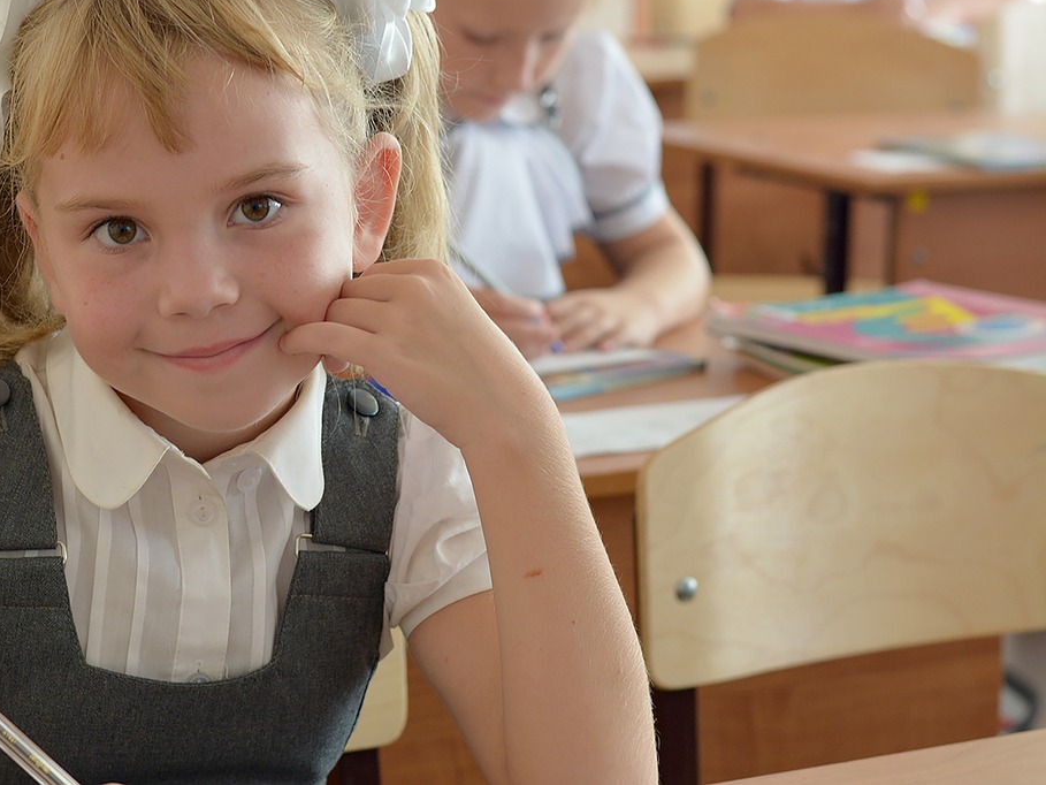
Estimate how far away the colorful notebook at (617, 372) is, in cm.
213.6
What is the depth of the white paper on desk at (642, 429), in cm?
200.5
